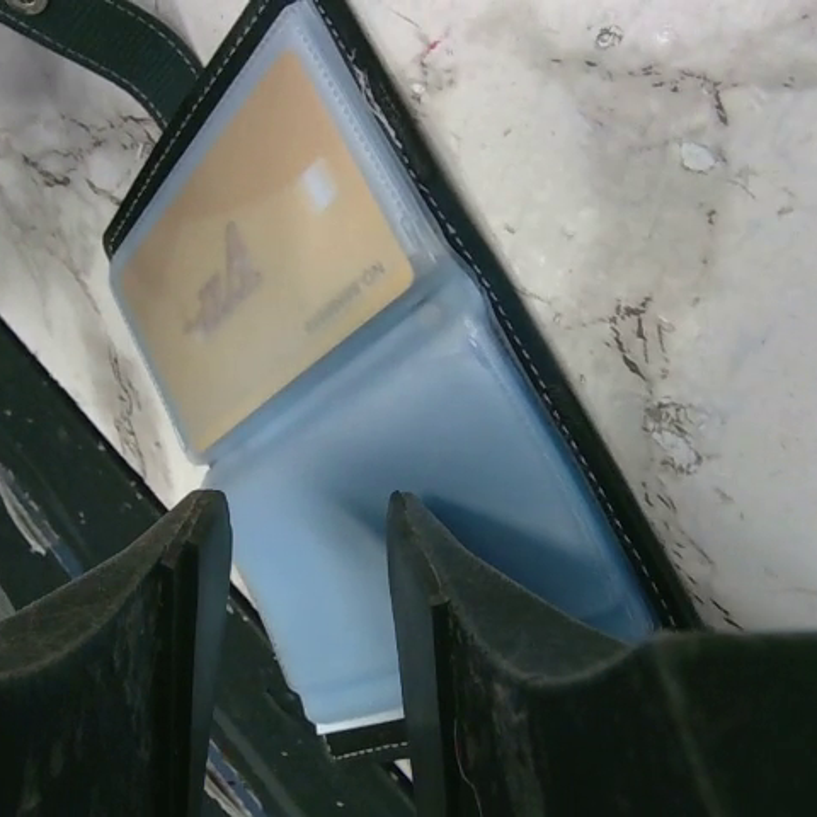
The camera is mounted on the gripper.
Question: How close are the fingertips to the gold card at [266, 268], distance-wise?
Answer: 2.1 inches

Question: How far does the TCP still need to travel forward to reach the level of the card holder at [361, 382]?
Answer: 0.8 inches

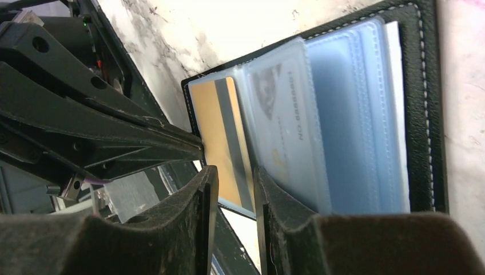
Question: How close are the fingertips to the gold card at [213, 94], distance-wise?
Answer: 1.9 inches

